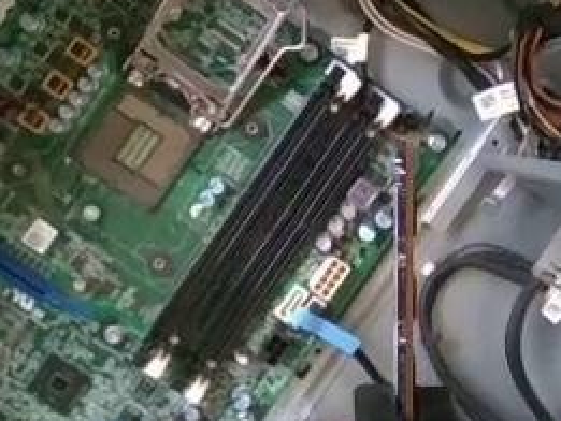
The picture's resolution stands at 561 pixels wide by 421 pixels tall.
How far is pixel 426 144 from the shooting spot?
0.390m

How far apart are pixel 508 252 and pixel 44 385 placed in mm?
224

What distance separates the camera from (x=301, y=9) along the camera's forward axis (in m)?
0.362

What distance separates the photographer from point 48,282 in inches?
15.25

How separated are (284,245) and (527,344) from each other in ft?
0.437

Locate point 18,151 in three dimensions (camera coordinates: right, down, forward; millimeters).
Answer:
(-116, -27, 386)

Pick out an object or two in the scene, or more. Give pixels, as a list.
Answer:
- ram (400, 258)

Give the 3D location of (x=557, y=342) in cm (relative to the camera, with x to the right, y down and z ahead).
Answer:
(13.8, 6.6, 41.4)

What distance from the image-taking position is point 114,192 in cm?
38.8

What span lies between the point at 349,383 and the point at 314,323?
0.041 m

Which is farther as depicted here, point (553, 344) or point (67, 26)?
point (553, 344)

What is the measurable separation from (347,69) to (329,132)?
0.029 m

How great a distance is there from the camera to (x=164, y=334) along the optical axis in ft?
1.273

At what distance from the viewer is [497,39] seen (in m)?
0.392

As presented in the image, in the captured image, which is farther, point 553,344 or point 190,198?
point 553,344

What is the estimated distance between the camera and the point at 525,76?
0.354 m

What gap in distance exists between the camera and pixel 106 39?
15.00 inches
